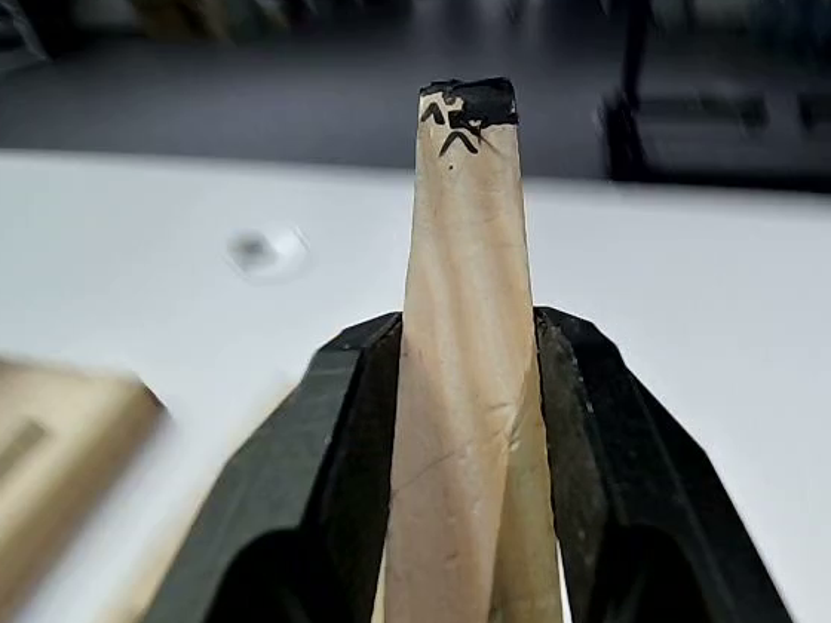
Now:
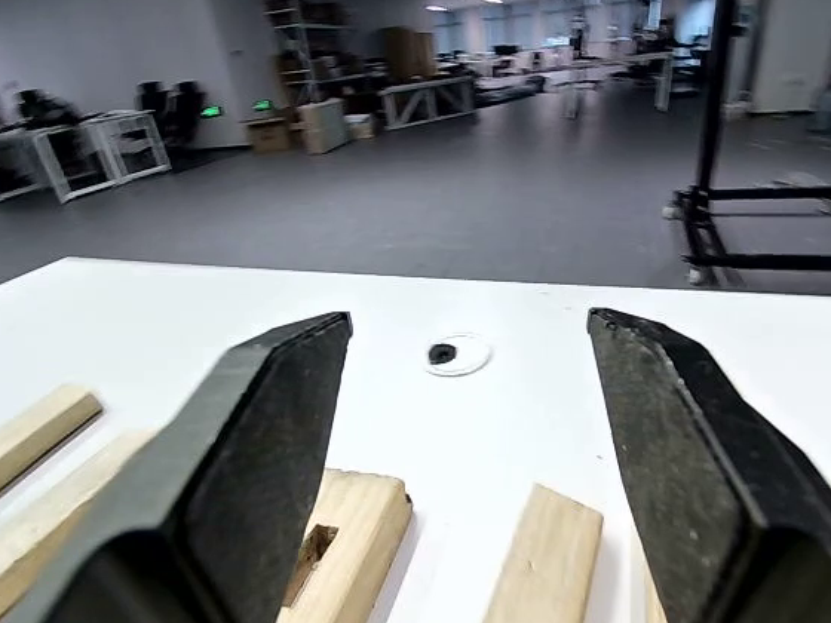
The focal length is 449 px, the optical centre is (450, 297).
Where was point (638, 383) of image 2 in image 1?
on the gripper
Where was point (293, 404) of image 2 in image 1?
on the gripper
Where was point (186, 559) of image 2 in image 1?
on the gripper
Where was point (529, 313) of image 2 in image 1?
[365, 209]
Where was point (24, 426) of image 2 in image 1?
out of view
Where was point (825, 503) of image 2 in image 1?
on the gripper
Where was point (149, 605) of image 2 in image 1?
on the gripper
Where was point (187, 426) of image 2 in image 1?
on the gripper
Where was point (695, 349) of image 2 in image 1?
on the gripper
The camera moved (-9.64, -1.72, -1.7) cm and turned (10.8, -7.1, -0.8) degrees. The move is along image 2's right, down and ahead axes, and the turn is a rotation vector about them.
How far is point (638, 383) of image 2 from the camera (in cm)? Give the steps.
Same point in image 1: it moves with the camera, so can't triangulate
Depth ~ 7.6 cm
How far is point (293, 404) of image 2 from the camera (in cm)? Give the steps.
Same point in image 1: it moves with the camera, so can't triangulate
Depth ~ 7.3 cm
